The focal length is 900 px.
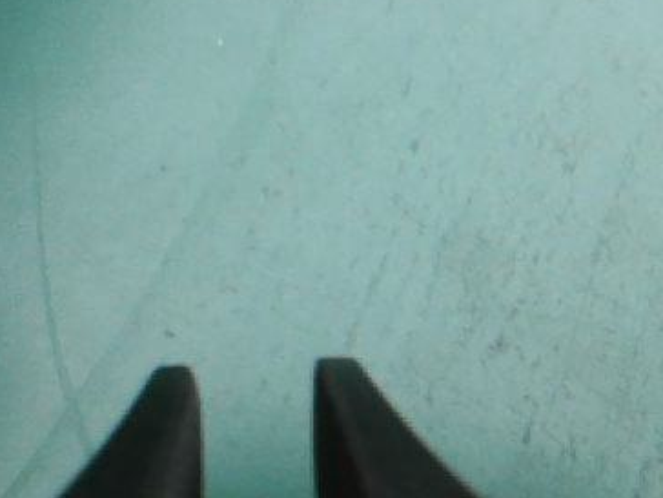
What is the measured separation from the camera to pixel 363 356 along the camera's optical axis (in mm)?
300

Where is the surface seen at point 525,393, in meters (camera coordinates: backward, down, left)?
(-0.333, 0.051, -0.068)

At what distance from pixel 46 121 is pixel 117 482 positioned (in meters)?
0.185

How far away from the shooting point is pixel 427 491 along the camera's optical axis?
0.085m

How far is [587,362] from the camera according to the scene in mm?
350

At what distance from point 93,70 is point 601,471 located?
232mm

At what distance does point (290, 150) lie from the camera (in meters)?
0.293

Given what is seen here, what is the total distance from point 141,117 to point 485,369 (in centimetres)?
14.9

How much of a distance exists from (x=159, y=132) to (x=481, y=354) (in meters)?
0.139

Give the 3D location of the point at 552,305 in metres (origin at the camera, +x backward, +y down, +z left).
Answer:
(-0.343, 0.020, -0.081)

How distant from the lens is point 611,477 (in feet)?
1.148

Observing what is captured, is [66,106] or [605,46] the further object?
[605,46]

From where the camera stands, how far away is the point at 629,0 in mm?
380

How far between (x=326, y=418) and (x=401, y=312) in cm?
21.1

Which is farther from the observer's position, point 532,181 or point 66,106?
point 532,181

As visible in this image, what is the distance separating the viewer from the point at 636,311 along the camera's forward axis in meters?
0.365

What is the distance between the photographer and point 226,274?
0.277 m

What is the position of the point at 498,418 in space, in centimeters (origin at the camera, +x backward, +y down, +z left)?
(-32.6, 5.9, -5.7)

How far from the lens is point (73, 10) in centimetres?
25.9

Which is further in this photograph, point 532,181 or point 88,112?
point 532,181

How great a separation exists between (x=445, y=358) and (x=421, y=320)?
1.6 cm
